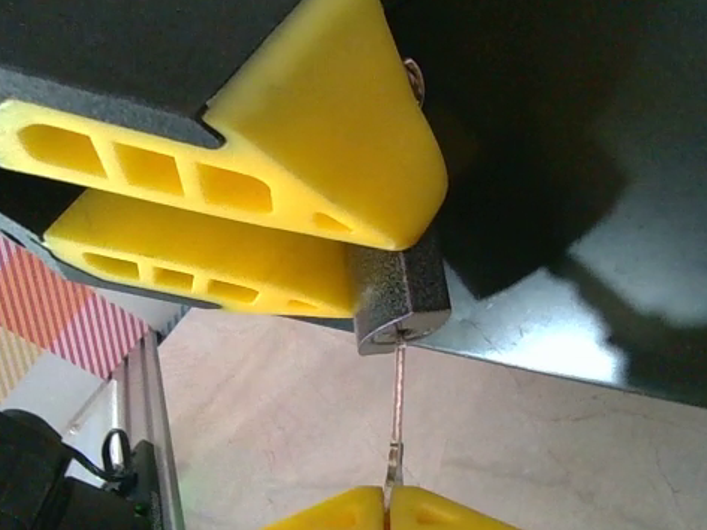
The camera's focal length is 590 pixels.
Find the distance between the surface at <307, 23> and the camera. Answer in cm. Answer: It's about 7.3cm away.
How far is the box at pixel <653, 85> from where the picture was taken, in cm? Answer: Roughly 7.4cm.
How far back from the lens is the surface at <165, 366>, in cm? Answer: I'd say 59.3cm.
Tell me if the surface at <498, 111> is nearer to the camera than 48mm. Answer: no
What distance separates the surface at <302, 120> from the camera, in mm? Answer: The depth is 74mm.
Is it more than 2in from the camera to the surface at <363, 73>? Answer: yes
